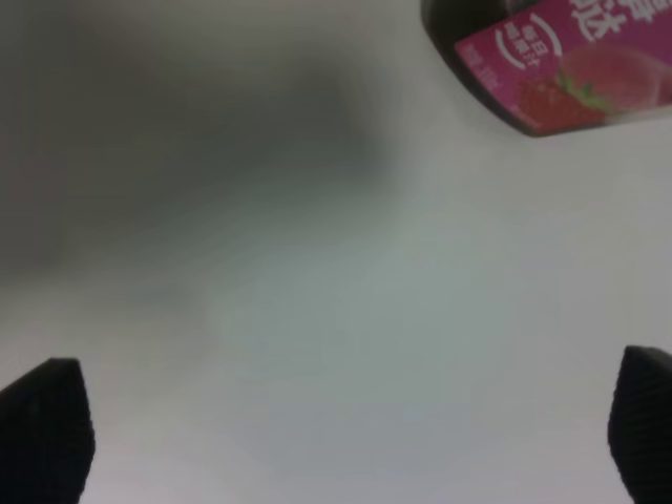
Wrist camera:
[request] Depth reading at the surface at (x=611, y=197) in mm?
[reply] Roughly 222 mm.
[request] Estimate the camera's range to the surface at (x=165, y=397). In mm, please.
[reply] Roughly 155 mm.
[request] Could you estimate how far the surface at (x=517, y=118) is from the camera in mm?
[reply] Roughly 198 mm.
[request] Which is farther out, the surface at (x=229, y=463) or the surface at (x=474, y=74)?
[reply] The surface at (x=474, y=74).
